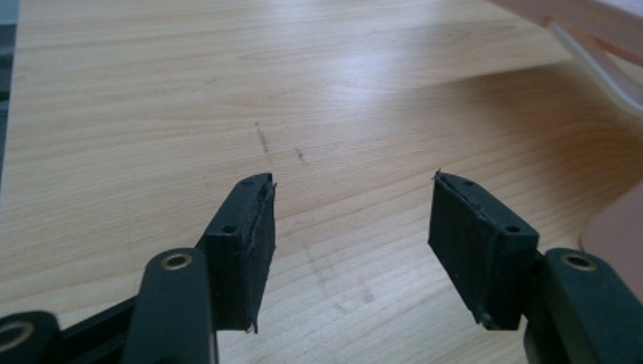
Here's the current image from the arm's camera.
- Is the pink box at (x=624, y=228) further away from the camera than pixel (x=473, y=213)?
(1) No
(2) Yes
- (2) Yes
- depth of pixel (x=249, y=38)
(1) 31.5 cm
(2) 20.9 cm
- (1) 31.5 cm
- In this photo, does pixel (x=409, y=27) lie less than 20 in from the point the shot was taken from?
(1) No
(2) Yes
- (2) Yes
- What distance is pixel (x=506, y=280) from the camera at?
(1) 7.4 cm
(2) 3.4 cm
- (1) 7.4 cm
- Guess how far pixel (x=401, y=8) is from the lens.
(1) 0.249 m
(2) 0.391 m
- (2) 0.391 m
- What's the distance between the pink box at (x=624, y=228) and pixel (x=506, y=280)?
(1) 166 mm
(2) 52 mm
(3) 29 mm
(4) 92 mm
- (1) 166 mm
